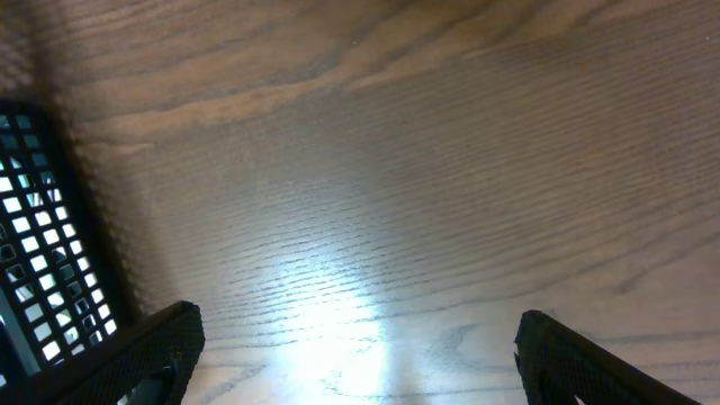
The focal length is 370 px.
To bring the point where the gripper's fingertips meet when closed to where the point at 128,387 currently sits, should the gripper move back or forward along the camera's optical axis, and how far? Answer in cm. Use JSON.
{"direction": "back", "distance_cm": 2.7}

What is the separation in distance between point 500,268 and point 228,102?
0.22 metres

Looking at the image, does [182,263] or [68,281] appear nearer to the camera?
[68,281]

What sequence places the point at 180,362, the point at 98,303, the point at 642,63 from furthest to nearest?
1. the point at 98,303
2. the point at 642,63
3. the point at 180,362

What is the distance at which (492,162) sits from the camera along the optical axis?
0.781 ft

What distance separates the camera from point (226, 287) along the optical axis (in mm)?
270

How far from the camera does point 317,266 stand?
0.26 meters

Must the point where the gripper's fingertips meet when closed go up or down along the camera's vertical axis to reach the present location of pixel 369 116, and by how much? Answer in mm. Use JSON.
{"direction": "up", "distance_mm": 90}

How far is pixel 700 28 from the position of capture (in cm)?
21.4

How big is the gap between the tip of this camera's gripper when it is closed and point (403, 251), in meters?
0.16

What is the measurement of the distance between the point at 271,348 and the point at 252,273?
62 mm

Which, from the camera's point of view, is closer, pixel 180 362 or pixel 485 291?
pixel 180 362

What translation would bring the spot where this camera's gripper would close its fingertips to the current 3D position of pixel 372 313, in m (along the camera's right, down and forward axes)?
(0.012, 0.047, 0.172)

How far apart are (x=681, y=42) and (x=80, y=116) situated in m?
0.39

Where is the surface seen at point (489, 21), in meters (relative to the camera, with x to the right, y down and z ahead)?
(0.081, -0.109, 0.221)

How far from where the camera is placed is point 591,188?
23.7 centimetres

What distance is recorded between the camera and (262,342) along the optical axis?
278 mm

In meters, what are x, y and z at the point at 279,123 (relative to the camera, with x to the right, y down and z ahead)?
(-0.051, -0.051, 0.242)

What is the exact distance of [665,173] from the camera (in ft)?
0.76

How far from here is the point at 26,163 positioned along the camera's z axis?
223 millimetres

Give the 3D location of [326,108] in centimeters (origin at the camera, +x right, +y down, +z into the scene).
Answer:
(-1.9, -6.0, 23.8)

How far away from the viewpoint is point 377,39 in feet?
0.75

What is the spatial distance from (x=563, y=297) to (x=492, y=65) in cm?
16.6

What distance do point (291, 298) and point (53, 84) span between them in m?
0.22

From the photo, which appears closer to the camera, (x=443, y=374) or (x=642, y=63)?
(x=642, y=63)

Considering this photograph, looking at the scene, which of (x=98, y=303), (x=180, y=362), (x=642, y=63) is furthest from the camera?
(x=98, y=303)

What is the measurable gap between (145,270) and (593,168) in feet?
1.06
